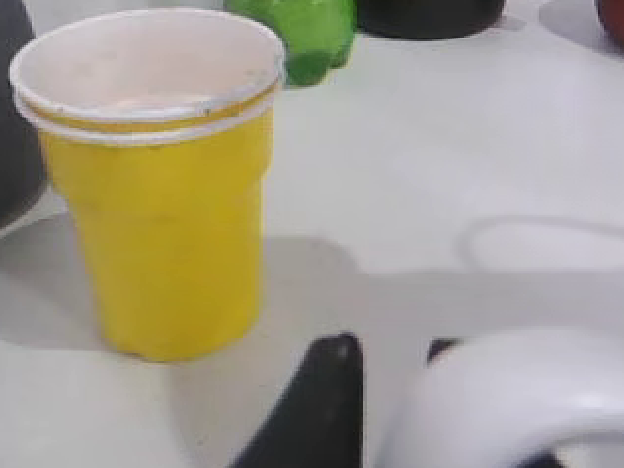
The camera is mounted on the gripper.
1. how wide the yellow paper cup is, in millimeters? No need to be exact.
56 mm
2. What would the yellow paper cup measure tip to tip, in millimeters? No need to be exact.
101 mm
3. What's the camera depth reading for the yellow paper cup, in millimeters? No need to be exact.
241 mm
